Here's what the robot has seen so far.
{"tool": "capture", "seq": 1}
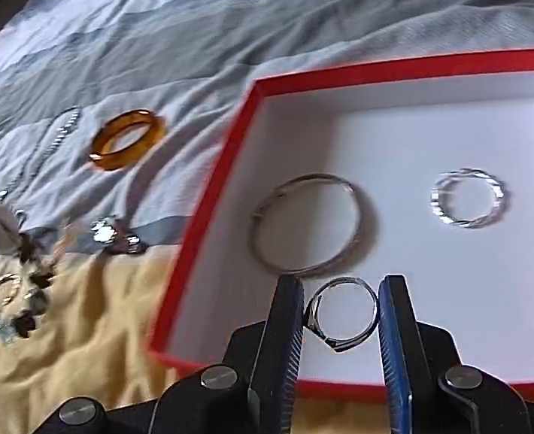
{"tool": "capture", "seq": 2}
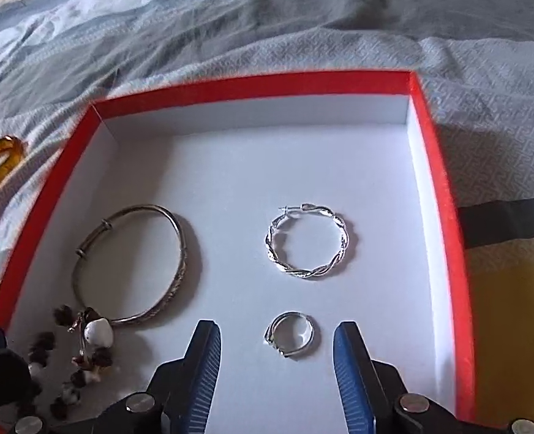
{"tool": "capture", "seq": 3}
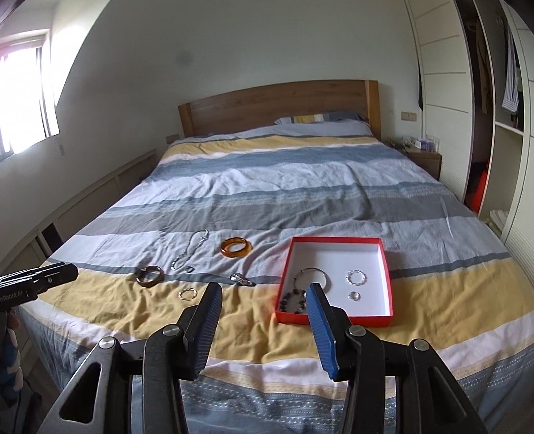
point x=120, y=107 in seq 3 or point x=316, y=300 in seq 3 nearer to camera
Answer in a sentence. Point x=316, y=300 in seq 3 is the nearer one.
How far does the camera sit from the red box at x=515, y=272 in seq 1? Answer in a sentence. The depth is 0.206 m.
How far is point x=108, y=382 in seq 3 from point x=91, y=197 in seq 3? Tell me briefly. Straight line: 1.942 m.
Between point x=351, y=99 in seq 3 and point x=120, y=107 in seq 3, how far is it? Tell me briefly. About 2.143 m apart.
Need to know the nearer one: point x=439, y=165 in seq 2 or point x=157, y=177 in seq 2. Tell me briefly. Closer: point x=439, y=165 in seq 2
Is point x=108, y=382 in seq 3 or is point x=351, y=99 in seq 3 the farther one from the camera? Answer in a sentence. My answer is point x=351, y=99 in seq 3.
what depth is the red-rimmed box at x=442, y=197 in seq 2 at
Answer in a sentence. I'd say 0.143 m.
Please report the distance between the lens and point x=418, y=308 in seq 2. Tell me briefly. Estimated at 0.150 m.
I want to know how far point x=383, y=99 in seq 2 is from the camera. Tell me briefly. 0.204 m, roughly.
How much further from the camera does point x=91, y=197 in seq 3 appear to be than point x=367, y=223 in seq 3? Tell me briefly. by 0.834 m
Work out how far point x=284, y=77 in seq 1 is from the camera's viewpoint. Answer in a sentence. I'd say 0.316 m.
